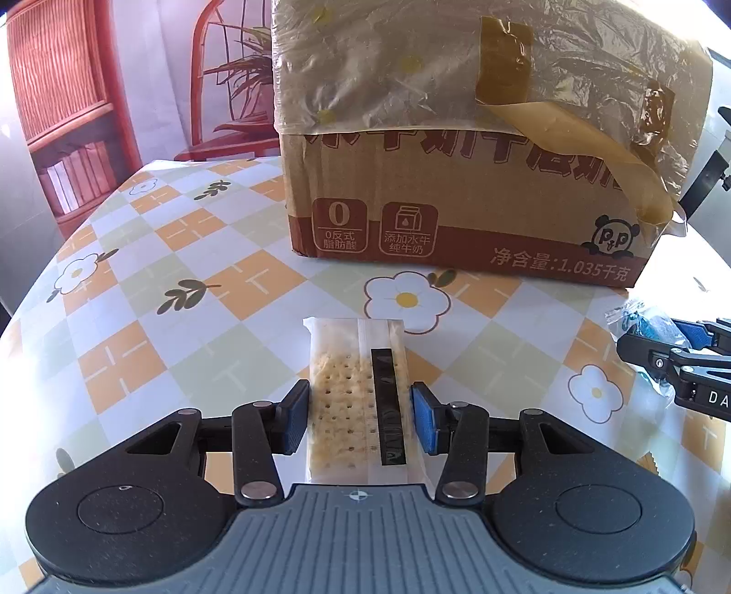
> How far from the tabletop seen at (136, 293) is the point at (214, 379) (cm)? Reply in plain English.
The Euclidean distance from the point at (214, 379) to the tabletop seen at (136, 293) measures 11.4 centimeters.
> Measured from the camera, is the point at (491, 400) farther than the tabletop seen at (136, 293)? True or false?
false
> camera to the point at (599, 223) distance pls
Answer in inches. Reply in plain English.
Looking through the camera, the point at (599, 223) is about 7.6 inches away.
